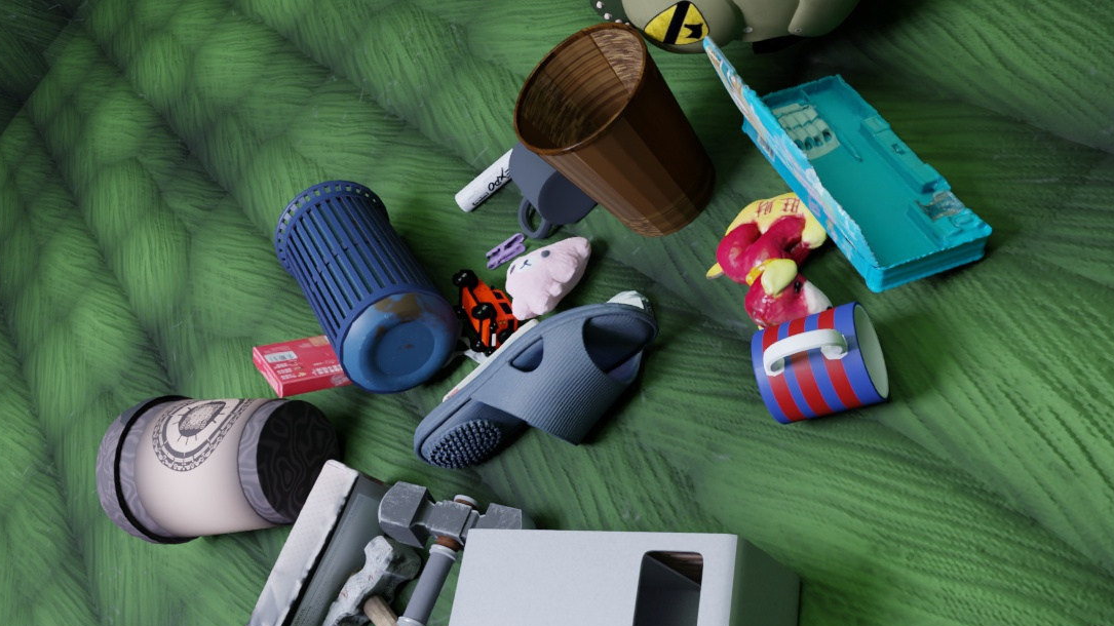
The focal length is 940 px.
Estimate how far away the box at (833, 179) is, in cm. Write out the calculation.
Endpoints: (708, 38), (931, 275)
Real size ≈ 25.5 cm
Size in pixels = √((931 − 708)² + (275 − 38)²) = 325 px
Distance = focal length × real size / size in pixels = 940 × 25.5 / 325 = 73.8 cm
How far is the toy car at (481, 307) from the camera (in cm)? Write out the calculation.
Endpoints: (461, 269), (492, 352)
Real size ≈ 9.0 cm
Size in pixels = √((492 − 461)² + (352 − 269)²) = 89 px
Distance = focal length × real size / size in pixels = 940 × 9.0 / 89 = 95.1 cm
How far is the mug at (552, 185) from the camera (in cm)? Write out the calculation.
Endpoints: (510, 151), (588, 213)
Real size ≈ 10.4 cm
Size in pixels = √((588 − 510)² + (213 − 151)²) = 100 px
Distance = focal length × real size / size in pixels = 940 × 10.4 / 100 = 97.8 cm
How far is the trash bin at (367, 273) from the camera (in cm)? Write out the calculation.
Endpoints: (301, 192), (426, 382)
Real size ≈ 24.9 cm
Size in pixels = √((426 − 301)² + (382 − 192)²) = 227 px
Distance = focal length × real size / size in pixels = 940 × 24.9 / 227 = 103.1 cm
